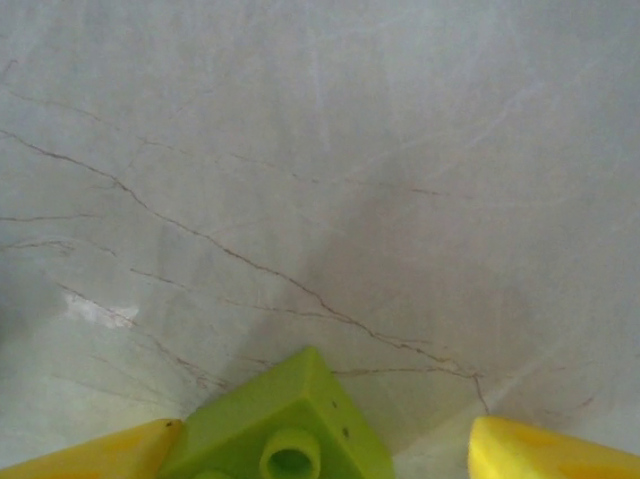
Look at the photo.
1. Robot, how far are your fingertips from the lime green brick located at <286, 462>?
The fingertips are 26 mm from the lime green brick located at <286, 462>.
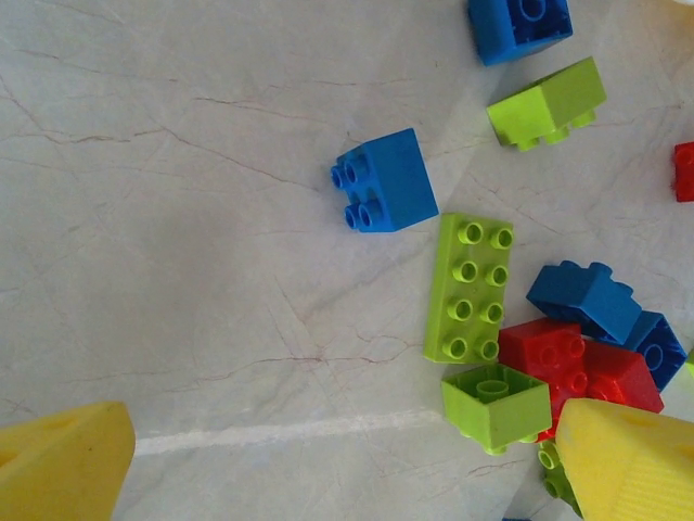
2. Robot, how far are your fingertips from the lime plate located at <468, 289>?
The fingertips are 105 mm from the lime plate located at <468, 289>.
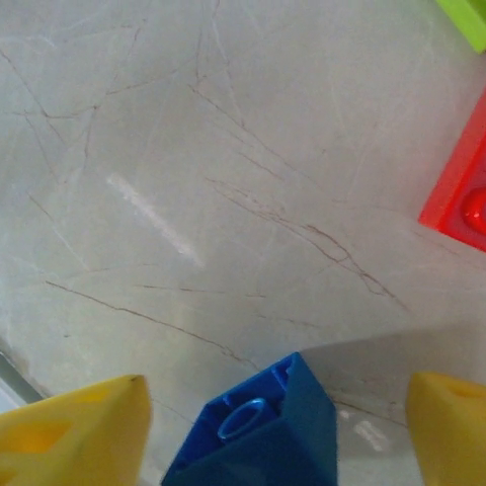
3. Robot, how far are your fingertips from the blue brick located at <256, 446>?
The fingertips are 18 mm from the blue brick located at <256, 446>.
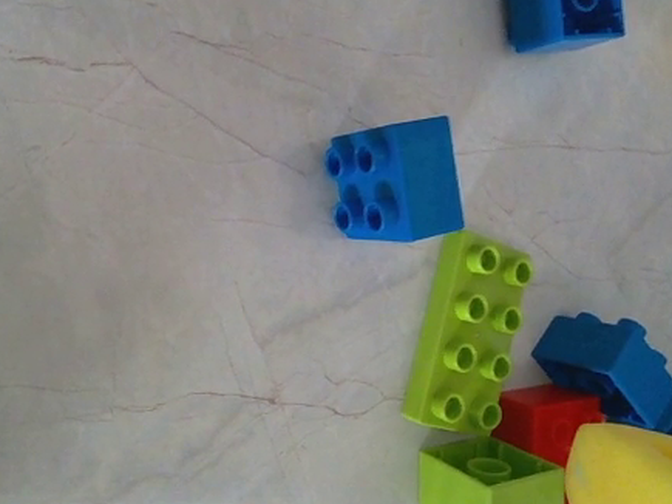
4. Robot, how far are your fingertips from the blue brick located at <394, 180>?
The fingertips are 90 mm from the blue brick located at <394, 180>.
